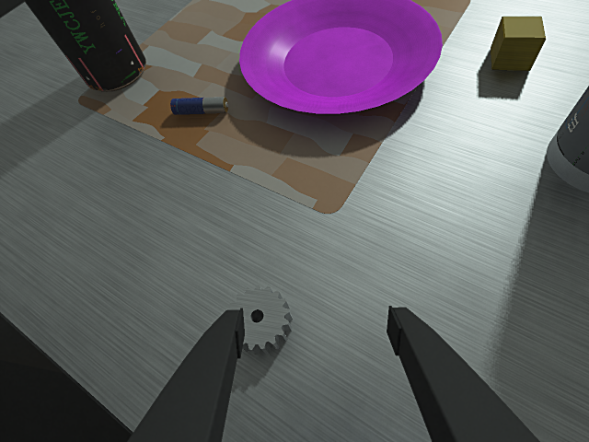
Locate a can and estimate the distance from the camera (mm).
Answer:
(93,40), 320 mm

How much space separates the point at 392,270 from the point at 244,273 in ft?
0.324

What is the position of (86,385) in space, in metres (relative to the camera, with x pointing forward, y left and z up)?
(0.221, 0.128, -0.101)

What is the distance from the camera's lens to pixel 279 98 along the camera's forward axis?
30.2 centimetres

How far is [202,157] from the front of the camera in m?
0.305

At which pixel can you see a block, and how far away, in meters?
[517, 42], 0.290 meters

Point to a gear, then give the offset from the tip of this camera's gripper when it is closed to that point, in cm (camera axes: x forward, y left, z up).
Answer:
(271, 321), offset (3.8, 2.4, -1.2)

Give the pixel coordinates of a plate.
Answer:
[340,53]

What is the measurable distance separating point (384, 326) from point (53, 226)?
0.263 meters

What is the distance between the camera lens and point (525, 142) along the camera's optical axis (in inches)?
10.69

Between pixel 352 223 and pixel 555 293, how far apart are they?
5.03 inches

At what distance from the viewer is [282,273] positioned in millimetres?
242

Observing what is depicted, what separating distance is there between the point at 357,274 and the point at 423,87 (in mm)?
186

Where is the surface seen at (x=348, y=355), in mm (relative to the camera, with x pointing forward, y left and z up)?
(211, -32, -79)

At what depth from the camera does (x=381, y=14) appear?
355 millimetres

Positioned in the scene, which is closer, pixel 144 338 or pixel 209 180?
pixel 144 338

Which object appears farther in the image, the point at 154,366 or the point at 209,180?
the point at 209,180

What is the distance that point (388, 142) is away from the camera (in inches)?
11.34

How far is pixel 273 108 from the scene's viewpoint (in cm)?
32.4

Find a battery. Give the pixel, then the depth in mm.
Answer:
(199, 105), 321 mm

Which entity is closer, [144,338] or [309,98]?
[144,338]

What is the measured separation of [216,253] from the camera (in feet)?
0.841
